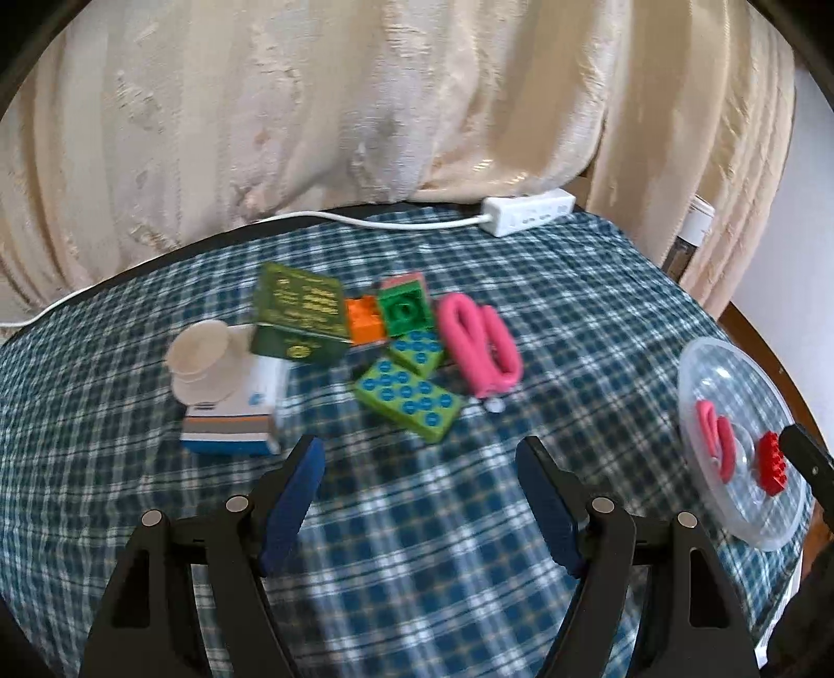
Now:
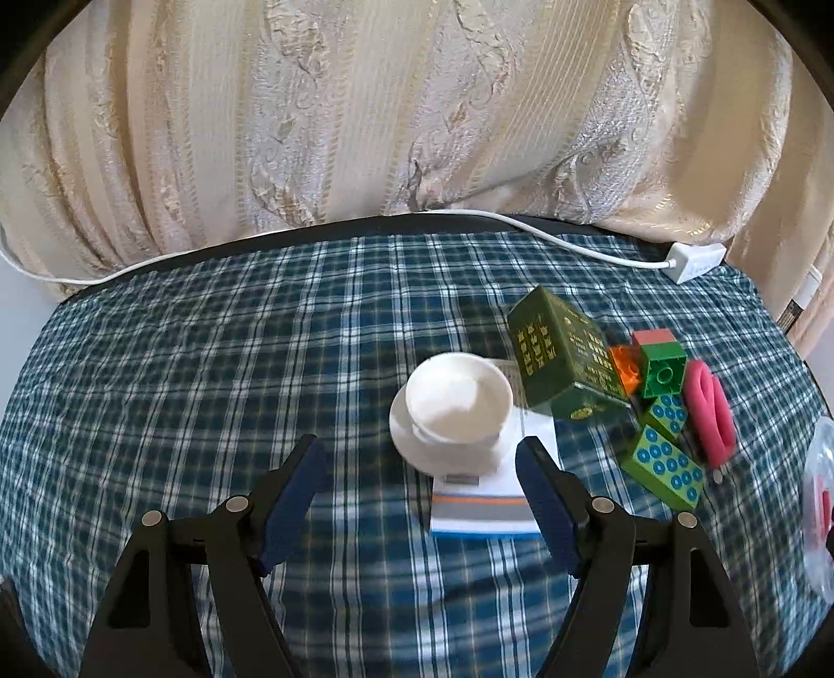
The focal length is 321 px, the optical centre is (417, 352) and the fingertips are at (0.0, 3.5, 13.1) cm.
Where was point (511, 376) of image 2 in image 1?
[253, 332]
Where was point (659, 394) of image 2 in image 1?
[408, 330]
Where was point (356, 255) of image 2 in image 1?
[195, 268]
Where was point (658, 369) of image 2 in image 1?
[393, 307]
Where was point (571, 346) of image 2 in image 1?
[271, 298]
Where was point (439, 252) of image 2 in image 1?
[255, 253]
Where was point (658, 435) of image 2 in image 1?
[393, 366]
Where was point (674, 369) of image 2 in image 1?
[414, 304]
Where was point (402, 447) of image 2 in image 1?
[177, 391]
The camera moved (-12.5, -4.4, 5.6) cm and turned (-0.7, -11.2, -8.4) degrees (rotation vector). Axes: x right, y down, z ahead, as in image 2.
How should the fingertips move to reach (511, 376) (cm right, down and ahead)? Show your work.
Match in image 1: (253, 332)
Lens distortion: too large to triangulate
Depth by eye ≈ 18.0 cm
Right of the camera = (x - centre x) * depth / focal length = (511 - 417) * 18.0 / 321 = 5.3 cm
Down from the camera = (y - centre y) * depth / focal length = (376 - 352) * 18.0 / 321 = 1.3 cm
From the fingertips = (right, down, depth) - fingertips = (5.3, 1.3, 18.0) - (0.0, 3.5, 13.1) = (5.3, -2.2, 4.9) cm
Would closing now pinch that exact spot? no
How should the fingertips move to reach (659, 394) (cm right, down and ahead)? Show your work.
Match in image 1: (408, 330)
Lens distortion: too large to triangulate
Depth by eye ≈ 17.3 cm
Right of the camera ≈ 16.6 cm
Down from the camera ≈ 2.8 cm
From the fingertips = (right, down, depth) - fingertips = (16.6, 2.8, 17.3) - (0.0, 3.5, 13.1) = (16.6, -0.7, 4.2) cm
Would closing now pinch that exact spot? no
